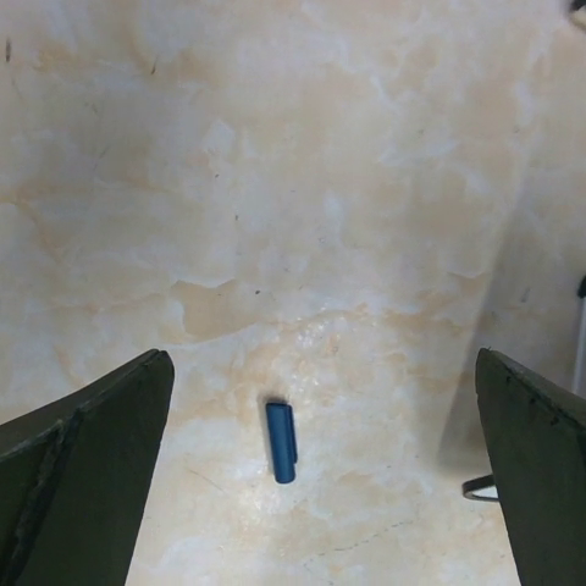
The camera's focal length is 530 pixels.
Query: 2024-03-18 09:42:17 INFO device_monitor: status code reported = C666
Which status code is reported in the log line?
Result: The reported status code is C666.
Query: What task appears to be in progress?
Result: Possibly picking up a small cap
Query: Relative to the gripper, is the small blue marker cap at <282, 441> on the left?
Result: yes
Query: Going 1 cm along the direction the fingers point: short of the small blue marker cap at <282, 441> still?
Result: yes
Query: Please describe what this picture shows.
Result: The picture shows a small dark blue cap, resembling that of a pen or marker, lying on a beige marbled surface between two dark gripper fingers, with parts of other objects visible at the right edge.
